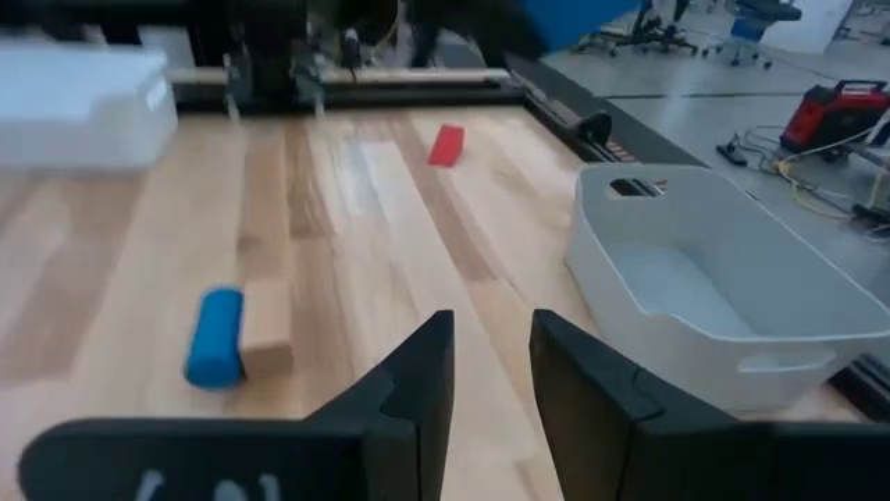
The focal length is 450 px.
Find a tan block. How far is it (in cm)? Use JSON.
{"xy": [264, 340], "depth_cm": 26.9}
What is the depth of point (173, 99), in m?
0.514
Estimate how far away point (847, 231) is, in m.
2.246
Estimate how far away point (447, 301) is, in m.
0.351
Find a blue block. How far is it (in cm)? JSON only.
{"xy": [214, 370], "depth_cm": 26.1}
